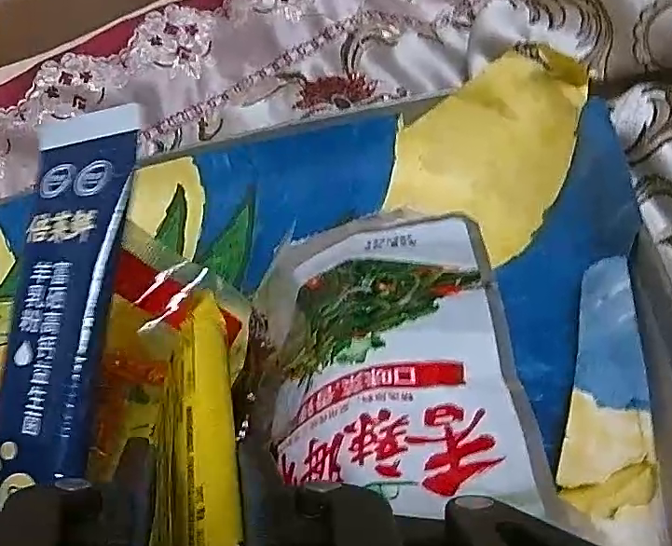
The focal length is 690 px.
The estimated depth of pixel column 303, row 281 from the camera is 23cm.
The camera sees pixel column 658, row 299 at a depth of 18cm.
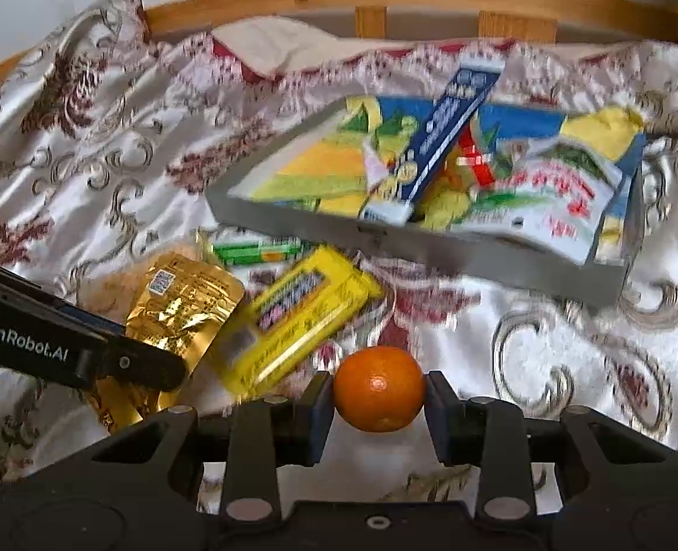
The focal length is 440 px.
The estimated depth of pixel column 160, row 336 from the camera is 21cm.
The camera sees pixel column 191, row 298 at a depth of 22cm.
